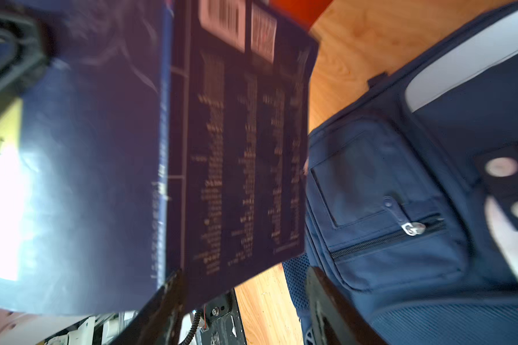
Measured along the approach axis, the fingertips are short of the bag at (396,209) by 3.8 inches.
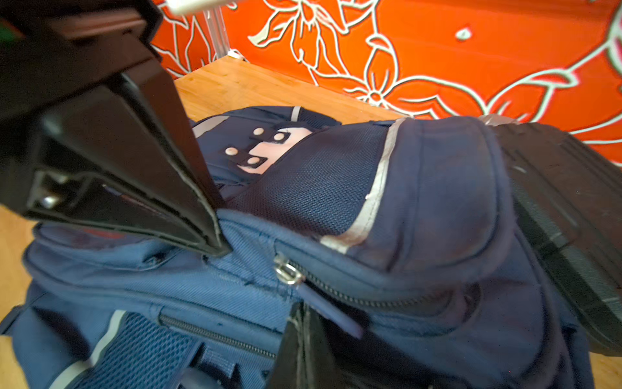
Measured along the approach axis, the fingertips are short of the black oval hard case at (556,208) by 4.9 inches.
